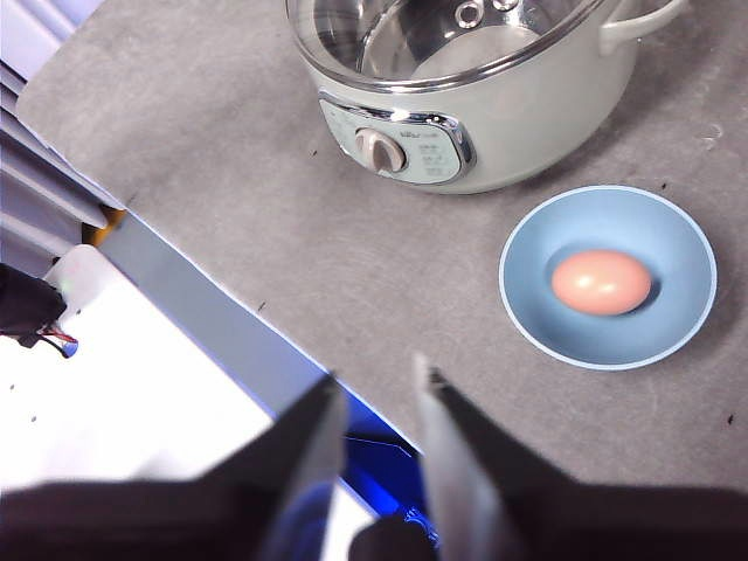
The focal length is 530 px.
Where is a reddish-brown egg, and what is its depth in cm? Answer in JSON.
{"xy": [601, 282], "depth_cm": 33.3}
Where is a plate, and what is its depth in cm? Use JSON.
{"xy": [679, 234], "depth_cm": 32.5}
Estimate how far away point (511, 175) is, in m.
0.385
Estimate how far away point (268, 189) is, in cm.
50.5
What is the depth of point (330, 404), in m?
0.106
